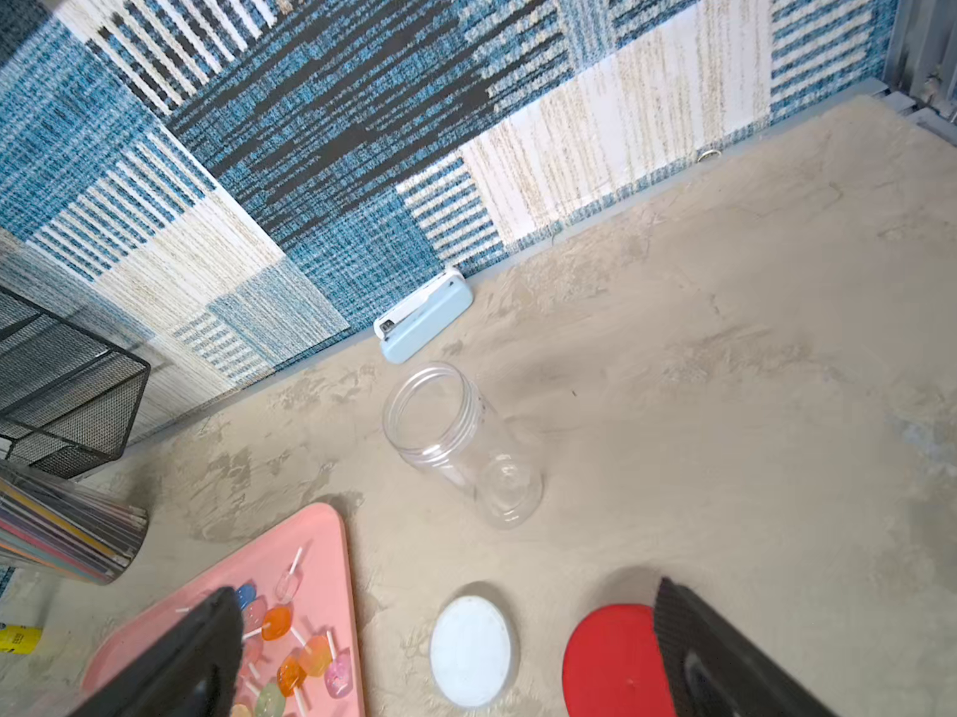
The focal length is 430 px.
Question: Looking across the image horizontally, which side of the round red plastic lid are the gripper fingers on?
Options: left | right
Answer: left

Question: On the image's horizontal axis, does the round red plastic lid fall left or right of the pink tray at pixel [312, 529]?
Options: left | right
Answer: right

Question: Measured from the camera, is the pink tray at pixel [312, 529] closer or farther than the round red plastic lid?
Options: closer | farther
Answer: farther

Question: Should the gripper be moved down or up in the picture so that it moves away from the round red plastic lid?
Options: up | down
Answer: up

